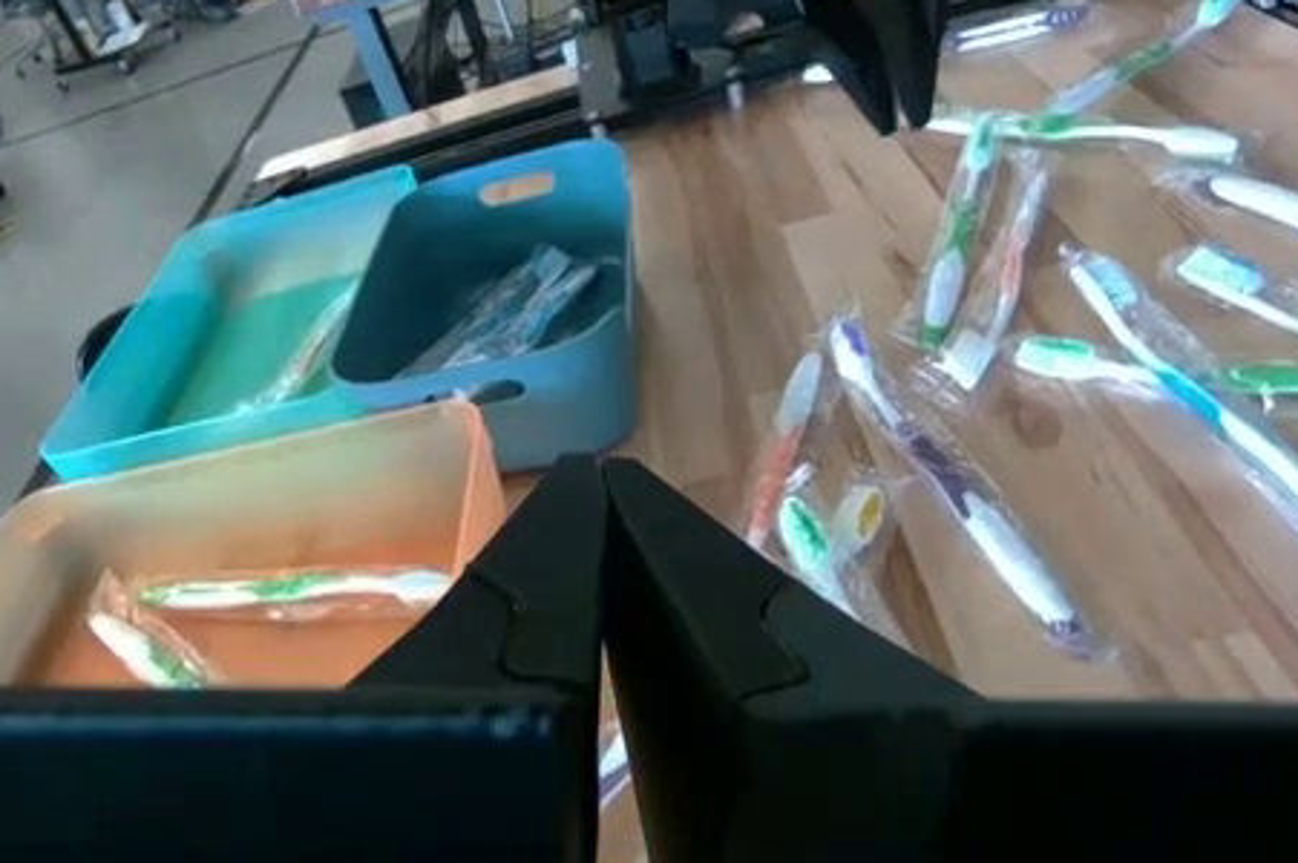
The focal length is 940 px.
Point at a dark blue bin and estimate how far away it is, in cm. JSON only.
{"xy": [554, 392], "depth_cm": 41.2}
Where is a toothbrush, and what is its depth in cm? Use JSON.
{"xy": [1097, 274], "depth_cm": 41.7}
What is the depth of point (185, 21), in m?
5.788
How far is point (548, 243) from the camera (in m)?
0.580
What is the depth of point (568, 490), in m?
0.094
